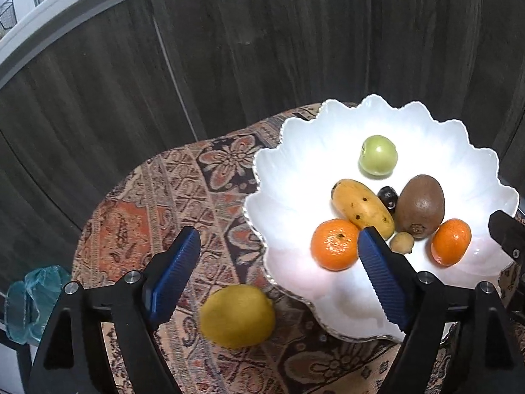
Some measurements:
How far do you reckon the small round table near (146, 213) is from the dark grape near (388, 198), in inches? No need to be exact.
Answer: 12
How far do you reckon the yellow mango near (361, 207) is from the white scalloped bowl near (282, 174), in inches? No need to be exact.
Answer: 4
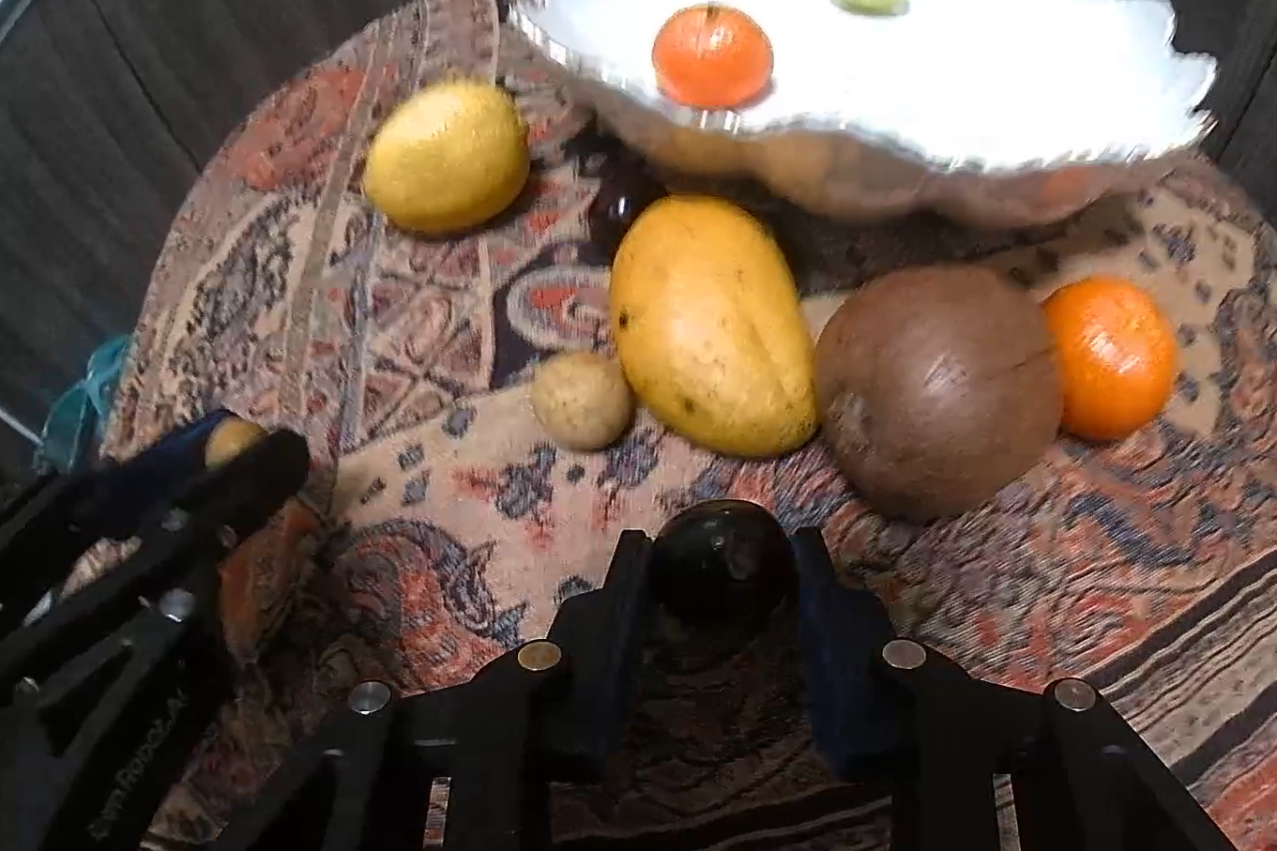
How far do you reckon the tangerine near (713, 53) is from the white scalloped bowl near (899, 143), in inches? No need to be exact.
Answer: 4
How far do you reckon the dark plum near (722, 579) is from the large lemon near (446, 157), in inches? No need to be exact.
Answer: 6
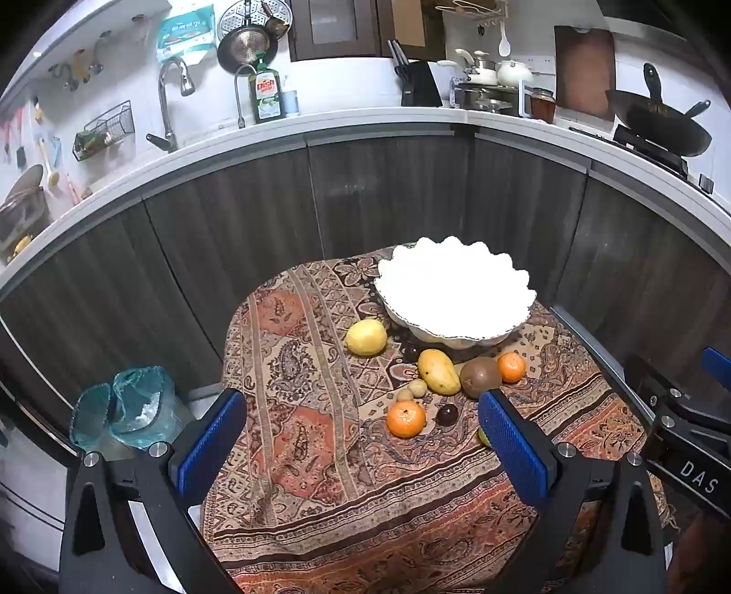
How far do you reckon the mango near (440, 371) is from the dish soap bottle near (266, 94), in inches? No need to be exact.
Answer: 40
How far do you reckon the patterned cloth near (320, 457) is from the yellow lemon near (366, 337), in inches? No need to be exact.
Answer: 7
